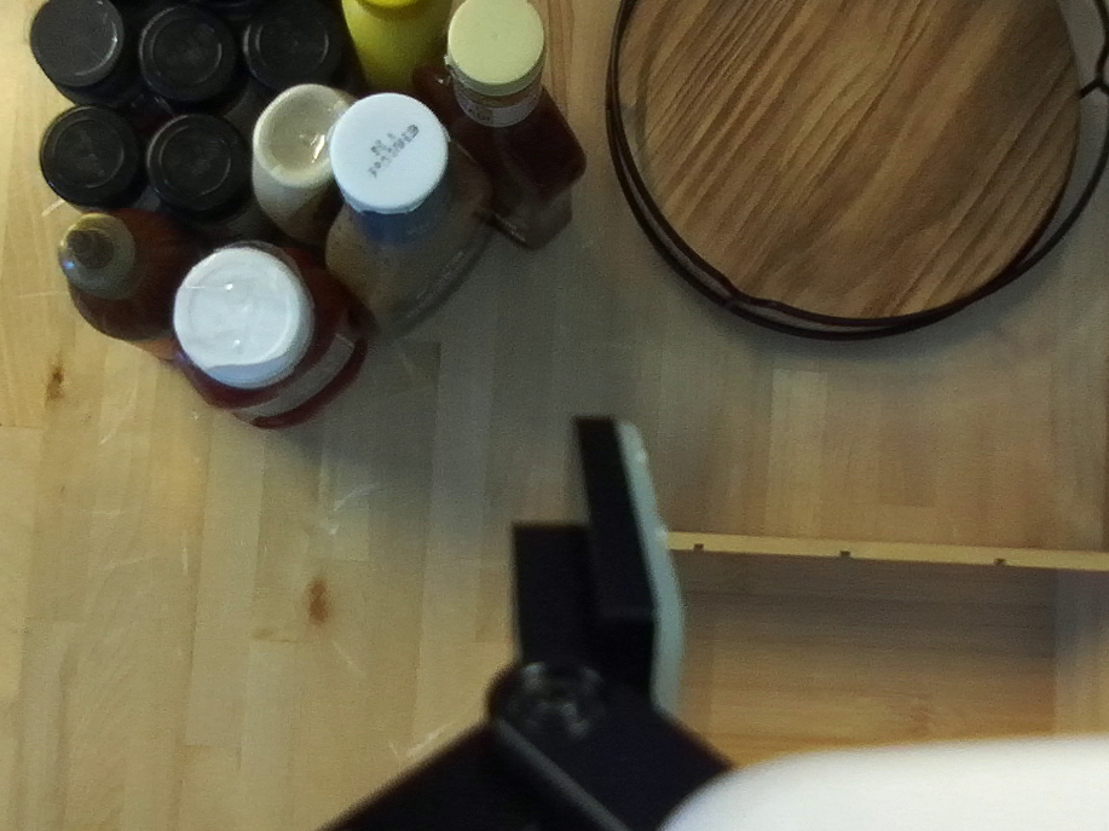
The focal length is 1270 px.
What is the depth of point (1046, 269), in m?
0.64
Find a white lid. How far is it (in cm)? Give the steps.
Location: (241, 310)
Edges: (193, 267), (294, 368)
Size in pixels = √((294 − 193)² + (368 − 267)²) = 143 px
Physical size ≈ 5.5 cm
Depth = focal length × physical size ÷ size in pixels = 1270 × 5.5 ÷ 143 = 48.8 cm
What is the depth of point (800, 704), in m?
0.62
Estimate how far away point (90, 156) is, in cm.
54.2
